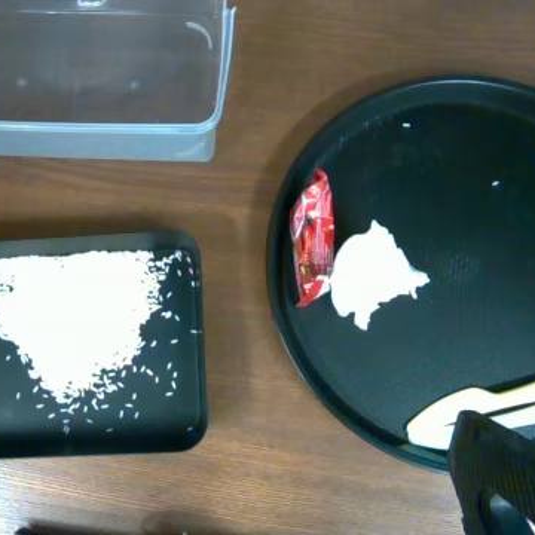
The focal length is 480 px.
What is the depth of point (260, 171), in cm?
46.9
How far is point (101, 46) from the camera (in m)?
0.50
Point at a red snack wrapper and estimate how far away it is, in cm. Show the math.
Location: (312, 213)
Edges: (312, 183), (312, 300)
Apparent size = 300 - 183 = 117 px
True size ~ 10.1 cm
Distance from the camera = focal length * true size / apparent size = 480 * 10.1 / 117 = 41.4 cm
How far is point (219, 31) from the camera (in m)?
0.49
